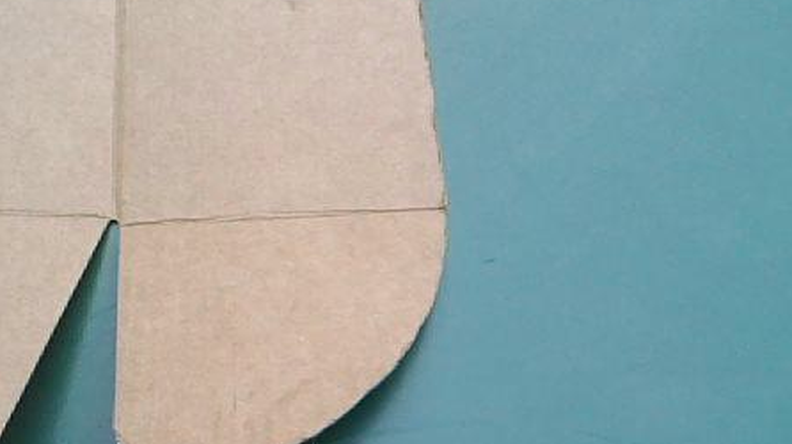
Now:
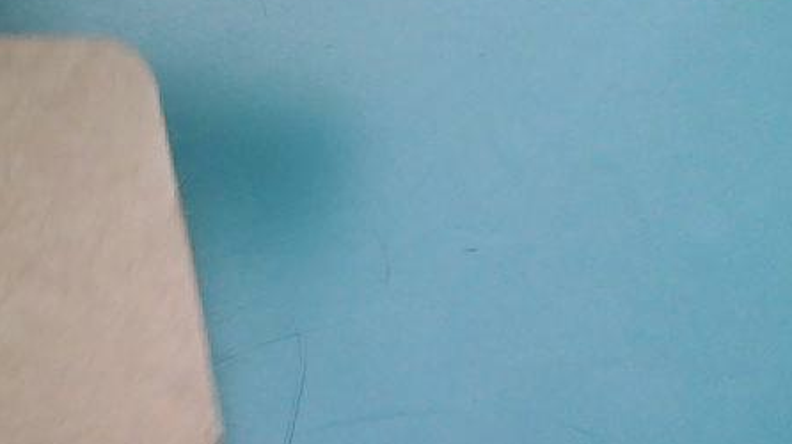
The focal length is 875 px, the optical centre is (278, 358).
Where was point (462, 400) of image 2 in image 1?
[482, 409]
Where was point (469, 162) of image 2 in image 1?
[482, 173]
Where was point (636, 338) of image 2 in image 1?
[656, 342]
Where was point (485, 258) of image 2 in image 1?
[501, 267]
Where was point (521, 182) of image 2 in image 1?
[534, 190]
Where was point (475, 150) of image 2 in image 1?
[487, 160]
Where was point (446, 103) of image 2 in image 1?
[457, 116]
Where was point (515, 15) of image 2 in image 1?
[524, 25]
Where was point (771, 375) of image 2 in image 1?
out of view
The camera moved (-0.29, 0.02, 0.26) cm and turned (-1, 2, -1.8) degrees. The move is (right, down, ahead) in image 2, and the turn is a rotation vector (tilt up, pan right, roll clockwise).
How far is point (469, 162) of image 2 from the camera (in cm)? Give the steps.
In image 1: (482, 173)
Lens distortion: small
Corrected for the turn = (482, 173) rotated by (1, -2, 1.8) degrees = (457, 164)
Parallax in x = 457 - 469 = -12 px
Pixels from centre = 457 - 278 = 179 px
Depth = (focal length * move right - pixels from centre * move ahead) / parallax = (875 * (-0.29) - 179 * 0.26) / (-12) = (-253.75 - 46.54) / (-12) = -300.29 / (-12) = 25.0 cm
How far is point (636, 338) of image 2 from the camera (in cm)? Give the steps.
In image 1: (656, 342)
Lens distortion: small
Corrected for the turn = (656, 342) rotated by (1, -2, 1.8) degrees = (621, 338)
Parallax in x = 621 - 636 = -15 px
Pixels from centre = 621 - 278 = 343 px
Depth = (focal length * move right - pixels from centre * move ahead) / parallax = (875 * (-0.29) - 343 * 0.26) / (-15) = (-253.75 - 89.18) / (-15) = -342.93 / (-15) = 22.9 cm
